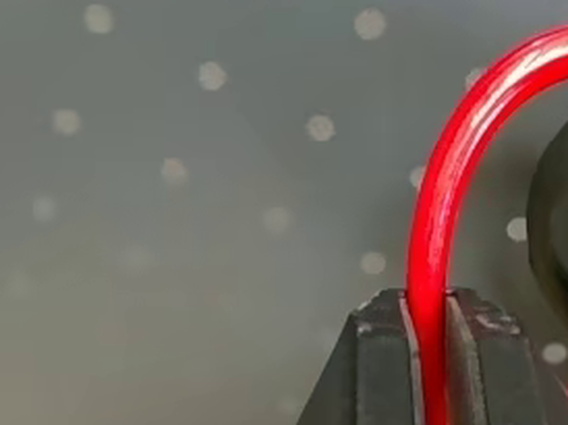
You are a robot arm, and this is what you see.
The camera is separated from the spot at (477, 216) by 17 centimetres.
In this photo, of the spot at (67, 224) and the spot at (444, 171), the one closer to the camera is the spot at (444, 171).
The photo places the spot at (544, 307) at a depth of 18 centimetres.
The straight-line distance between the spot at (477, 216) and the spot at (359, 65) is 4 centimetres.
The distance from the camera to the spot at (359, 65) is 16 centimetres.
The estimated depth of the spot at (224, 330) from the camera is 20 centimetres.
The spot at (341, 104) sits 17 centimetres from the camera.
